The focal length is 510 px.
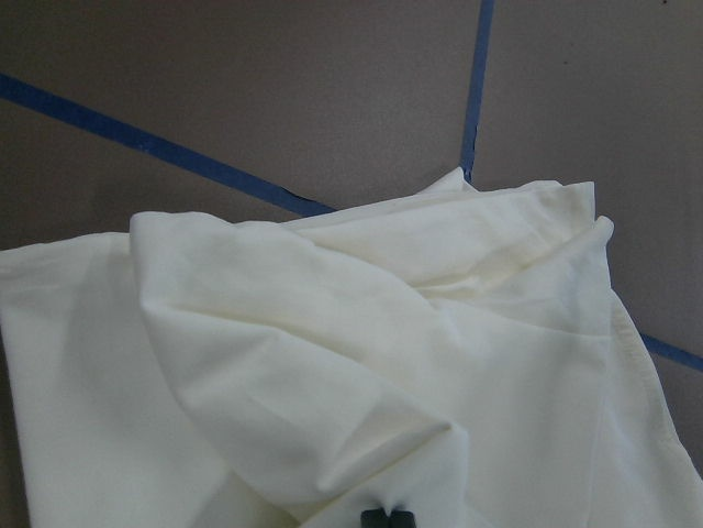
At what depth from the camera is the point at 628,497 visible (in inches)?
11.47

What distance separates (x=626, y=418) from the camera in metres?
0.308

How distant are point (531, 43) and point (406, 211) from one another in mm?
191

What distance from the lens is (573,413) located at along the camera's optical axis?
284 mm

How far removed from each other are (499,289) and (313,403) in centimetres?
14.0

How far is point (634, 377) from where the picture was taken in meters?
0.318

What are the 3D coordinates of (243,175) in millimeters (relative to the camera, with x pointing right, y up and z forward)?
(-51, 43, 241)

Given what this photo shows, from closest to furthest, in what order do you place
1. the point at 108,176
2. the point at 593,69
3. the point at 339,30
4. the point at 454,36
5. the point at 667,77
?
1. the point at 108,176
2. the point at 339,30
3. the point at 454,36
4. the point at 593,69
5. the point at 667,77

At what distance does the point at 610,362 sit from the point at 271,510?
21.9cm

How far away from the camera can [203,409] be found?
0.592 feet

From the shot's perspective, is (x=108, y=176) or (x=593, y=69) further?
(x=593, y=69)

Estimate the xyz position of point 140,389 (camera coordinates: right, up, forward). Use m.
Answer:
(-0.081, -0.047, 0.196)

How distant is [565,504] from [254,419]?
18.2 cm

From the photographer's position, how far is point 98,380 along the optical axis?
0.192 meters

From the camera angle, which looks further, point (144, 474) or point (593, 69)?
point (593, 69)

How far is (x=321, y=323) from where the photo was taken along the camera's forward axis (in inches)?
8.52

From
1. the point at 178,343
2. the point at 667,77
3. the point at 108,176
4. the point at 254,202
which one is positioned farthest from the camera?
the point at 667,77

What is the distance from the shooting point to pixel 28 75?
211 millimetres

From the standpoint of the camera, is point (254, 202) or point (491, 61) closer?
point (254, 202)

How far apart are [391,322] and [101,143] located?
15.0cm

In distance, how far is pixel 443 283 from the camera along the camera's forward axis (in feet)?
0.872

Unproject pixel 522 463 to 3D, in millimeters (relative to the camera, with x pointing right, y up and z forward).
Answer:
(88, -102, 264)

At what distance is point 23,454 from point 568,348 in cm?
26.6
